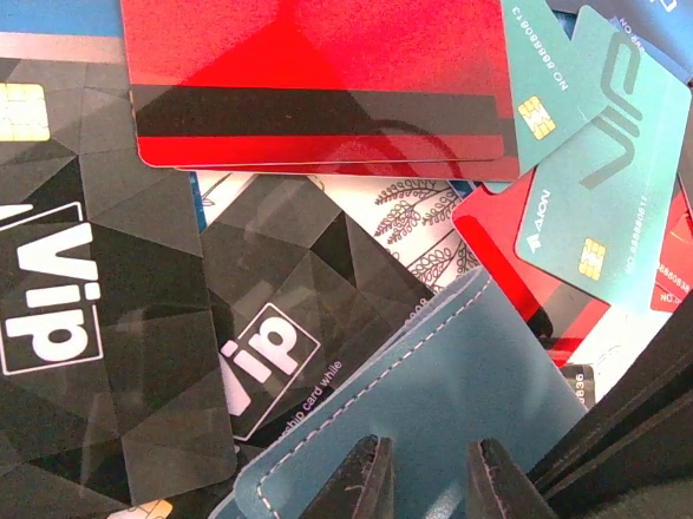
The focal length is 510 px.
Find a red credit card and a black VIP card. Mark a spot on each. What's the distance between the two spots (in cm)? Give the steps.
Red credit card: at (278, 81), depth ~ 11.3 cm
Black VIP card: at (73, 409), depth ~ 9.1 cm
Gap in the image plane ~ 7.4 cm
Depth gap = 11.3 - 9.1 = 2.2 cm
Distance = sqrt(gap in the image plane**2 + depth gap**2) = sqrt(7.4**2 + 2.2**2) = 7.7 cm
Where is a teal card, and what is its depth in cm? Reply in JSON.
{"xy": [601, 183], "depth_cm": 15.3}
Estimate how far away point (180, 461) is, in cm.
9.7
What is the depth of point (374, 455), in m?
0.085
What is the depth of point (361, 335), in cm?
11.8
